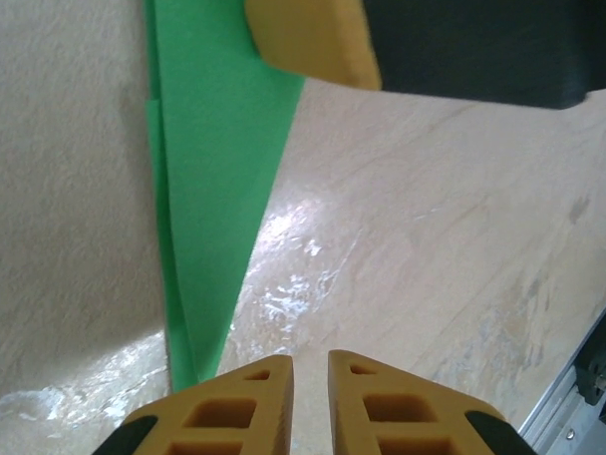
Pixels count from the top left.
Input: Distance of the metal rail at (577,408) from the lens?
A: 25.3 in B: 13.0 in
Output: B
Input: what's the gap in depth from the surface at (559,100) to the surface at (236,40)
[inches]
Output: 1.2 in.
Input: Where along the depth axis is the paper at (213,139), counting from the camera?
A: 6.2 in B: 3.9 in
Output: B
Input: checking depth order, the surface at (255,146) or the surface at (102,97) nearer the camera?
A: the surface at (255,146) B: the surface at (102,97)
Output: B
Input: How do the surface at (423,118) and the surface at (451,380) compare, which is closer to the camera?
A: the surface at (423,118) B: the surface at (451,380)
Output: A
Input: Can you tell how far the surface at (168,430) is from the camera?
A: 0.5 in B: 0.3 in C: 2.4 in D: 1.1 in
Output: C
